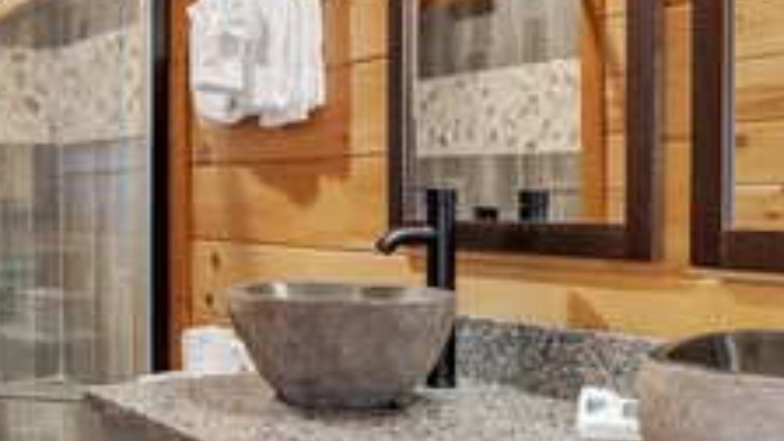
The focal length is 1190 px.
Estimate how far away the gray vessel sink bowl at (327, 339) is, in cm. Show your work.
Opposite edges: (227, 313), (456, 313)
True span ≈ 30.7 cm
Span in the image = 456 − 227 = 229 px
Depth = focal length × true span / span in the image = 1190 × 30.7 / 229 = 159.5 cm
